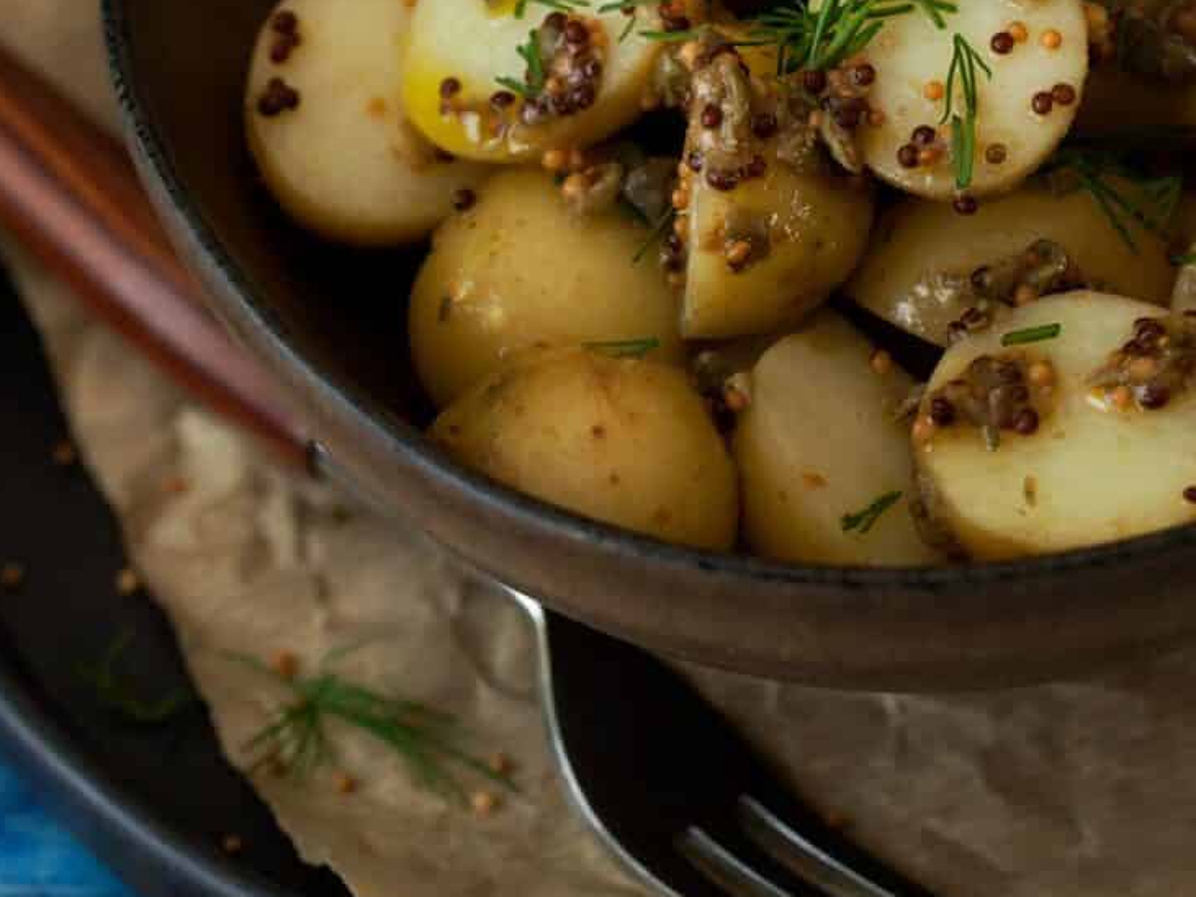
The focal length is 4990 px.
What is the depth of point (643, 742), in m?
0.617
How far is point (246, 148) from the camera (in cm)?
62.6
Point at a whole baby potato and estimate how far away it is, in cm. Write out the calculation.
Location: (601, 441)
Endpoints: (462, 395), (738, 491)
Size in pixels = sqrt((738 - 462)**2 + (491 - 395)**2) = 292 px
Actual size ~ 3.4 cm
Depth = focal length * actual size / size in pixels = 4990 * 3.4 / 292 = 58.1 cm
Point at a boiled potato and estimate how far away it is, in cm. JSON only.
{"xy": [1085, 428], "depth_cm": 56.3}
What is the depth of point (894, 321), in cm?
58.9
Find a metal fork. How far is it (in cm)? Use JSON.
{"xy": [581, 673], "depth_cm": 62.2}
